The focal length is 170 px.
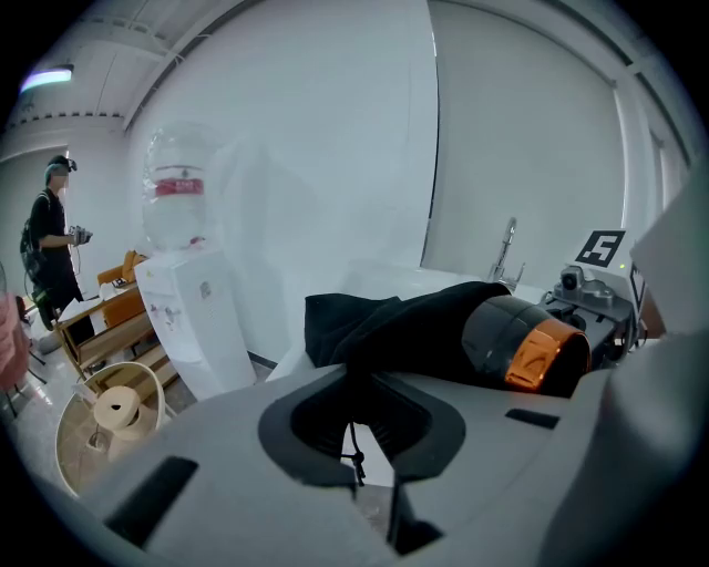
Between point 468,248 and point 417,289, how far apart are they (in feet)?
1.086

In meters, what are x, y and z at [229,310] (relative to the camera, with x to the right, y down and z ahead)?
(-0.607, 0.142, 0.700)

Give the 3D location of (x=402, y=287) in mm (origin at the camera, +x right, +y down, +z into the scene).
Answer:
(159, 19, 541)

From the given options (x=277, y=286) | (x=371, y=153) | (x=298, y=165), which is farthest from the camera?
(x=277, y=286)

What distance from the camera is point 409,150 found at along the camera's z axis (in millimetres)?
447

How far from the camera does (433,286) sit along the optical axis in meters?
0.532

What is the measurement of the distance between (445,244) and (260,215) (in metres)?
0.801

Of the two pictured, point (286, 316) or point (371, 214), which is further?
point (286, 316)

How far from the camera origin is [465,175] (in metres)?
0.533

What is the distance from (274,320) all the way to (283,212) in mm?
554

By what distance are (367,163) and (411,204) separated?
8.04 inches

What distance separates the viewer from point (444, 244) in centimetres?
63.7

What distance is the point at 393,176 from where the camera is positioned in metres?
0.489

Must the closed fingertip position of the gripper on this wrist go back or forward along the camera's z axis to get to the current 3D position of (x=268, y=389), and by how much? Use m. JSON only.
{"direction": "back", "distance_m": 0.044}

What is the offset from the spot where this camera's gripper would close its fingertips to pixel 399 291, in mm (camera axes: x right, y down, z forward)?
(137, -20, 419)

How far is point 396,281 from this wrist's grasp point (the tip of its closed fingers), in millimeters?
468

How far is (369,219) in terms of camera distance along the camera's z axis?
55.6 centimetres

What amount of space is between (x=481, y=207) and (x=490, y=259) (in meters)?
0.227

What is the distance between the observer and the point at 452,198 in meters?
0.575

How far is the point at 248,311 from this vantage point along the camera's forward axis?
86.3 centimetres

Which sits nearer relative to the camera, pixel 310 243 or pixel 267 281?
pixel 310 243

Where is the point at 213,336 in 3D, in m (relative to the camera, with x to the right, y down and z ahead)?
(-0.605, 0.235, 0.572)

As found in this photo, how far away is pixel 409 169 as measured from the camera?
470mm

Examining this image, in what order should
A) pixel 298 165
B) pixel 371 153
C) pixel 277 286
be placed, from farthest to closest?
pixel 277 286 > pixel 298 165 > pixel 371 153

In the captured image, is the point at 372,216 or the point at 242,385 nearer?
the point at 372,216

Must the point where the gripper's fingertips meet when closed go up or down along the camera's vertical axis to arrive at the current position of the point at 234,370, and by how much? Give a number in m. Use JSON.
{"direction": "down", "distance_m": 0.415}

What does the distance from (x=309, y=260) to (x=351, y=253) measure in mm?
181
